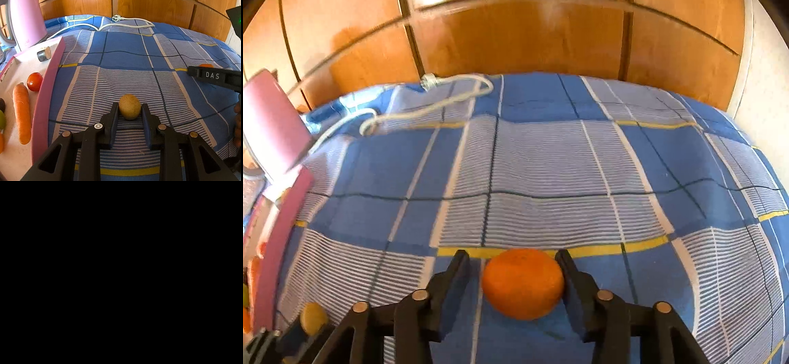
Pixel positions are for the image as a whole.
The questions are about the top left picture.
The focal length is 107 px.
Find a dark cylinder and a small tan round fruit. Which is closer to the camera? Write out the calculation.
Dark cylinder: at (44, 54), depth ~ 16.2 cm
Small tan round fruit: at (129, 108), depth ~ 10.4 cm
Comparison: 10.4 < 16.2
Answer: small tan round fruit
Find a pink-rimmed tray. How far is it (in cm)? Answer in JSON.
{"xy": [44, 89], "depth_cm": 9.9}
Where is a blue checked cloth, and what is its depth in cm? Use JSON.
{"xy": [130, 65], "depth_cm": 19.0}
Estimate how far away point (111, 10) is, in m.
0.376
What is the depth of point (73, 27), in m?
0.329
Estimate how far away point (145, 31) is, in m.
0.309
